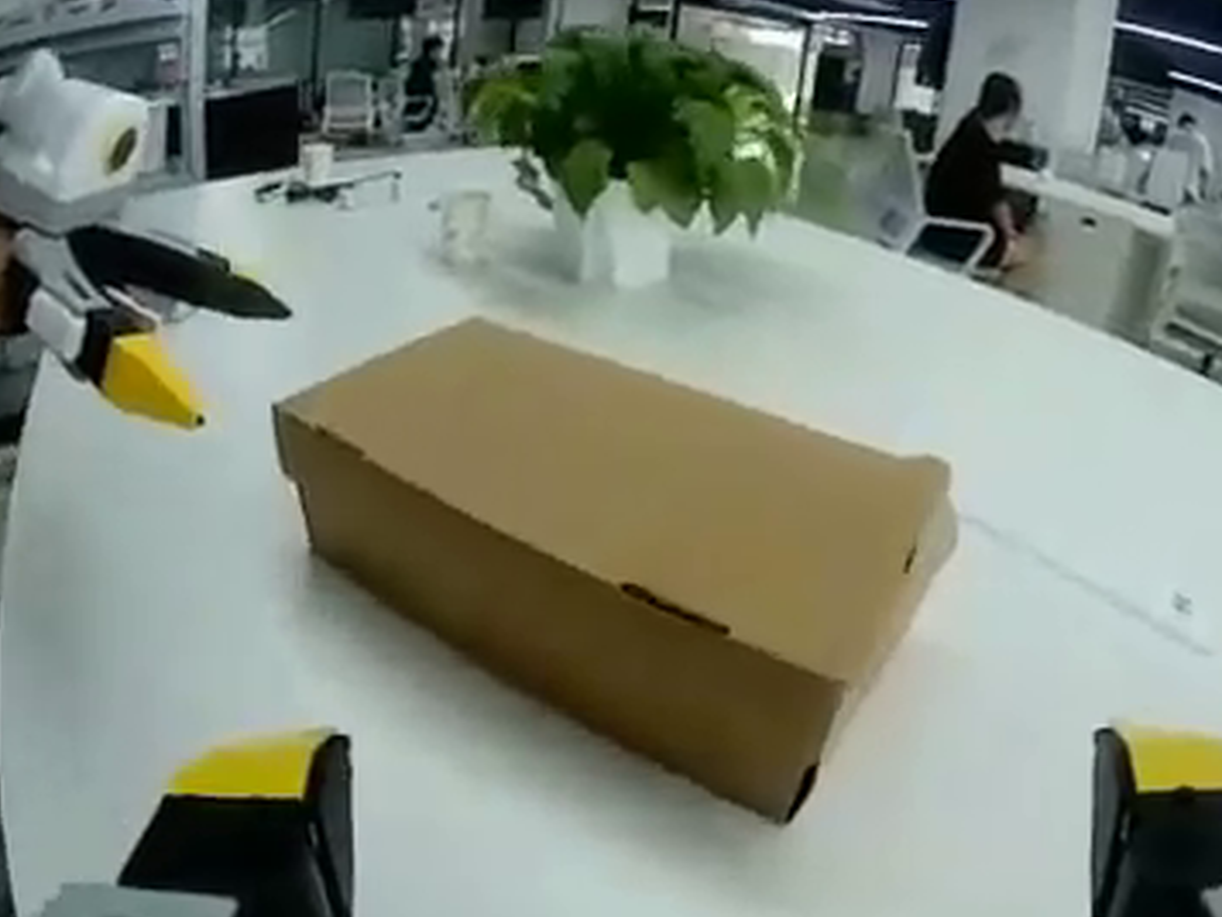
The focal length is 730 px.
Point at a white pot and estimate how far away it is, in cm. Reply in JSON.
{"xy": [623, 245], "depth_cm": 78.5}
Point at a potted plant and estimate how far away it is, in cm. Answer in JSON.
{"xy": [647, 135], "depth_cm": 68.3}
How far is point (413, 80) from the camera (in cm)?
561.0
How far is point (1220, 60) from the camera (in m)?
4.506
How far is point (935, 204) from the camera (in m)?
2.752
